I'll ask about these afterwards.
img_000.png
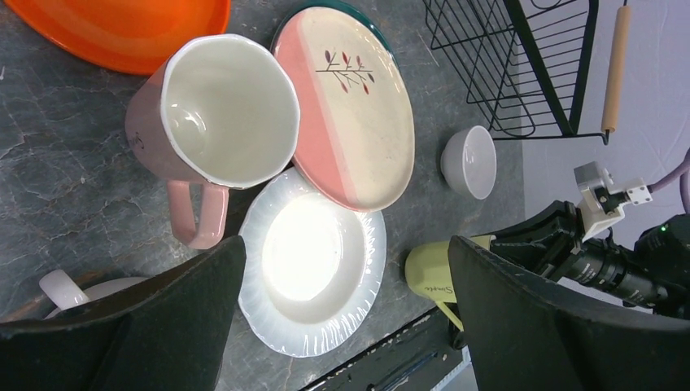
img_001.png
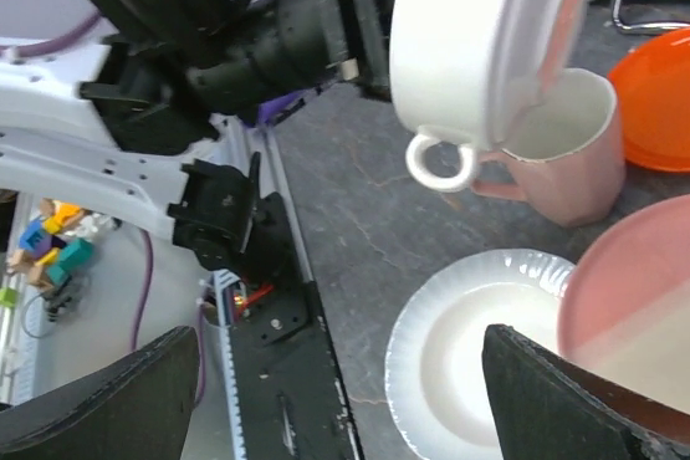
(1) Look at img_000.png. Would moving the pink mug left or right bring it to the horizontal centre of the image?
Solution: right
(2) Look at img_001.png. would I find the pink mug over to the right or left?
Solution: right
